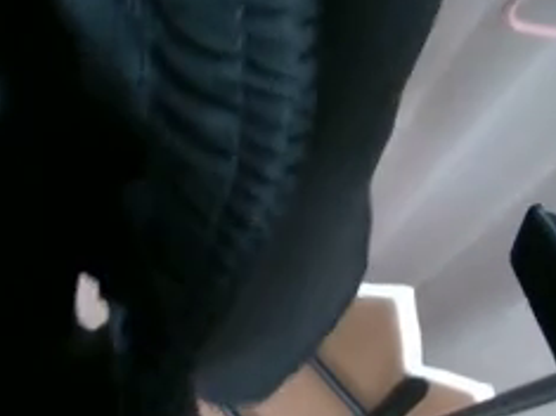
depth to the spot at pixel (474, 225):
1.09 m
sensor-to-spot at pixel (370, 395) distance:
1.28 m
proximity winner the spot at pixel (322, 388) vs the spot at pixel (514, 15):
the spot at pixel (514, 15)
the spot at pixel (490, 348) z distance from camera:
1.15 m
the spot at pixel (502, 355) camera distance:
1.16 m
